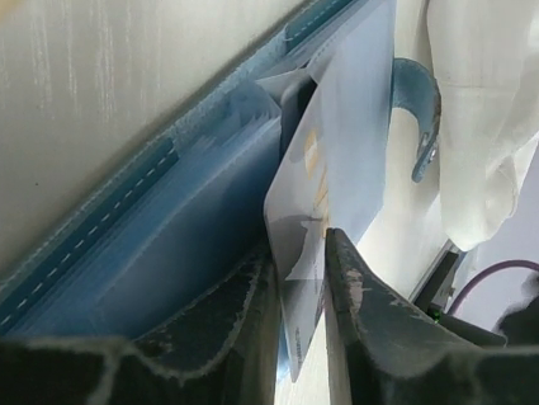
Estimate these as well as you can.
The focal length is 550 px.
lateral gap from the gripper to the blue card holder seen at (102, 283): Left 31 millimeters.
